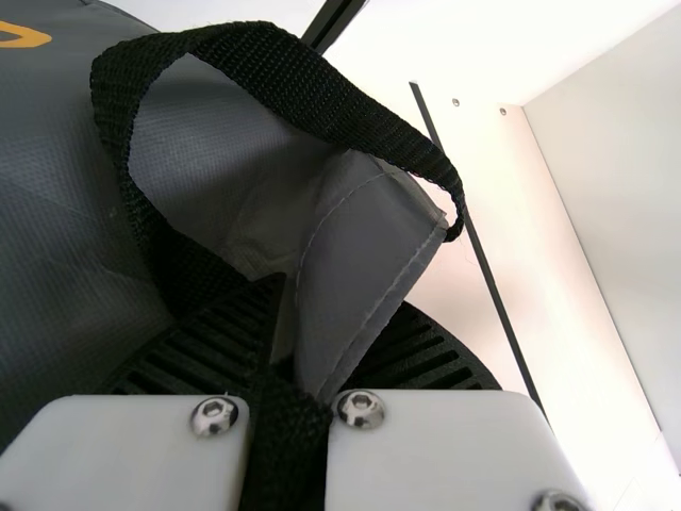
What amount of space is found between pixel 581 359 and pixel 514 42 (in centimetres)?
45.2

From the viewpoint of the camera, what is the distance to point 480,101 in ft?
2.208

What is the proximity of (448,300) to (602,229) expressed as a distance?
0.408 m

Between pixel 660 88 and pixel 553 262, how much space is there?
0.990 feet

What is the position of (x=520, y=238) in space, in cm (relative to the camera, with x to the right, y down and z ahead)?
(26.2, -1.4, 60.1)

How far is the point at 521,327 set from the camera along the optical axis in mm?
529

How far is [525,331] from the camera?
0.531 m

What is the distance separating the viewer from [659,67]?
615mm

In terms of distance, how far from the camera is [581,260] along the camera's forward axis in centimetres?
69.6

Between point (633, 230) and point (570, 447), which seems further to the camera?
point (633, 230)

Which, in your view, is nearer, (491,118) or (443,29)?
(443,29)

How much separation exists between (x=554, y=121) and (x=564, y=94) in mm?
47

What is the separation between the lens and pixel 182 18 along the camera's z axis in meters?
0.360

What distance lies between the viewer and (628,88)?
646 millimetres

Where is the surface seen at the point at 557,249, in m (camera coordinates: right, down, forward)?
(0.345, 0.001, 0.657)

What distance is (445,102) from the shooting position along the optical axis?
1.985 feet
